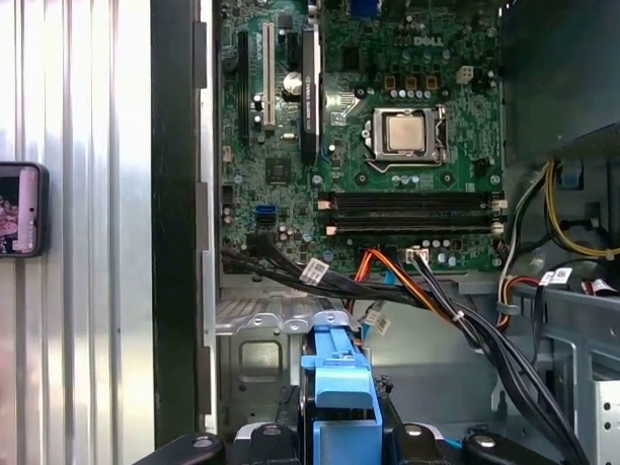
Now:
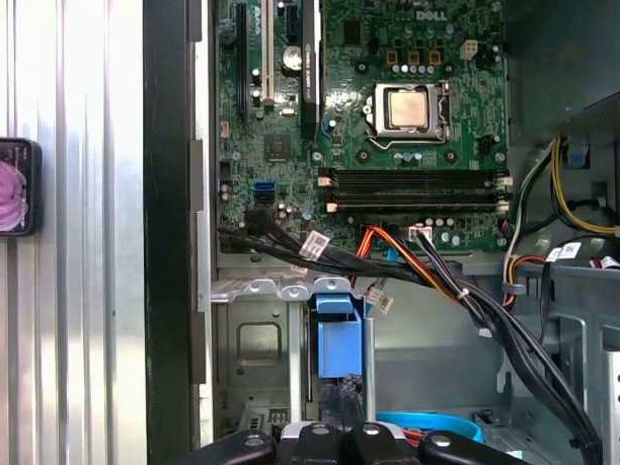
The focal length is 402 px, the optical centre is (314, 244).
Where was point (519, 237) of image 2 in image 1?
[513, 257]
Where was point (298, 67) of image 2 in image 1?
[298, 92]
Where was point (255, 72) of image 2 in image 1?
[257, 98]
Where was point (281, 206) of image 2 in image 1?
[282, 228]
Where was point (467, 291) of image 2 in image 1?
[462, 313]
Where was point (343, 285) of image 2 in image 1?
[341, 318]
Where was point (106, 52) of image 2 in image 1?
[112, 77]
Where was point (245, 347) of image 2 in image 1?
[247, 364]
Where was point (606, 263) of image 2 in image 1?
[597, 287]
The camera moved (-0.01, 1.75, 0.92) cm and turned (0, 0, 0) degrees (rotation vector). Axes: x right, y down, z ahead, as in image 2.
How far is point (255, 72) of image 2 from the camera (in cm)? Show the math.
In image 1: (257, 98)
Lens distortion: small
Without the rotation = (257, 98) rotated by (0, 0, 0) degrees = (257, 98)
Parallax in y = 98 - 72 = 26 px
Pixels from centre = 98 - 244 = -146 px
Depth = (focal length * move down - pixels from centre * move ahead) / parallax = (402 * 1.75 - (-146) * 0.92) / 26 = (703.5 - (-134.32)) / 26 = 837.82 / 26 = 32.2 cm
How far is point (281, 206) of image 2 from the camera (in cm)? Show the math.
In image 1: (282, 228)
Lens distortion: small
Without the rotation = (282, 228) rotated by (0, 0, 0) degrees = (282, 228)
Parallax in y = 228 - 206 = 22 px
Pixels from centre = 228 - 244 = -16 px
Depth = (focal length * move down - pixels from centre * move ahead) / parallax = (402 * 1.75 - (-16) * 0.92) / 22 = (703.5 - (-14.72)) / 22 = 718.22 / 22 = 32.6 cm
